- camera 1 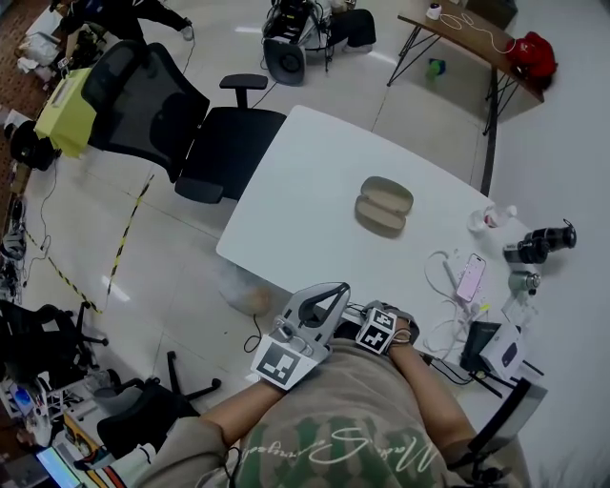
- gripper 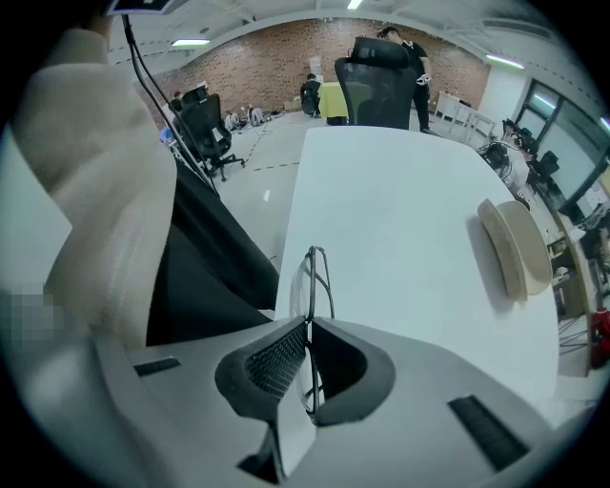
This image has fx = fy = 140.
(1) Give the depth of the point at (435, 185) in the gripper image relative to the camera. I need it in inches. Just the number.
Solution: 8.3
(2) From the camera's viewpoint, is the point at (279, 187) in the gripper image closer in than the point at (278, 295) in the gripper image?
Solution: No.
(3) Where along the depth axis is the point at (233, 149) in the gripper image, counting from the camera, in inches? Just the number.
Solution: 85.7
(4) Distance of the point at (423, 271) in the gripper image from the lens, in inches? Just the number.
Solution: 5.9
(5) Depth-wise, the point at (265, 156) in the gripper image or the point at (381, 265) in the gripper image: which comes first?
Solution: point at (381, 265) in the gripper image
